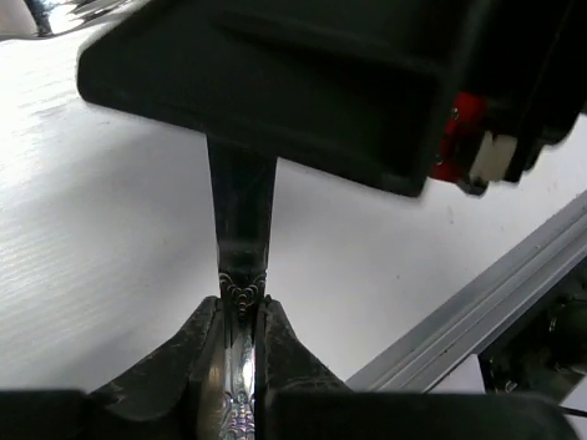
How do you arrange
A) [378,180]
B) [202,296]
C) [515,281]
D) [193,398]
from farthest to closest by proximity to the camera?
[515,281]
[202,296]
[378,180]
[193,398]

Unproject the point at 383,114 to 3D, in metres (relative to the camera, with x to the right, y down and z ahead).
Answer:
(0.017, -0.020, 0.098)

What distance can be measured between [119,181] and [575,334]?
0.382 m

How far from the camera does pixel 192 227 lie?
250 mm

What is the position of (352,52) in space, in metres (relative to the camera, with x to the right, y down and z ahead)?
(0.011, -0.032, 0.097)

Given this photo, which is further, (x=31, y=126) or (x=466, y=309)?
(x=466, y=309)

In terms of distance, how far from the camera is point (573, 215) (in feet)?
1.567

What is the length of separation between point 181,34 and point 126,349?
6.85 inches

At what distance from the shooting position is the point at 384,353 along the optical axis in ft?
1.089

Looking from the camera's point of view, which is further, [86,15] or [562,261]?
[562,261]

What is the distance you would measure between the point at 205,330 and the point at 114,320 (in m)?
0.137

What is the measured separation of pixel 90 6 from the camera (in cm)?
22.1

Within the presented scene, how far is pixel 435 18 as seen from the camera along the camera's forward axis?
9.5 cm

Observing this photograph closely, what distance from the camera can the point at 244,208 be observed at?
125 mm

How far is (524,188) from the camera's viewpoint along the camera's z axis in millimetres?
423

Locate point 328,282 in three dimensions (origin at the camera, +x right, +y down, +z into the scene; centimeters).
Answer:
(2.1, 3.9, 30.3)

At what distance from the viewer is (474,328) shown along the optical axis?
1.274ft

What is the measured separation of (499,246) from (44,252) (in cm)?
34.0

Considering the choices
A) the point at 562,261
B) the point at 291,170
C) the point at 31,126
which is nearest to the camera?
the point at 31,126

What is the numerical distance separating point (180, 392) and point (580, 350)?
16.80 inches

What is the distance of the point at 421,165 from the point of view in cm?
9.7

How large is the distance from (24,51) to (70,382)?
0.147m

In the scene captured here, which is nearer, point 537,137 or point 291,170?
point 537,137
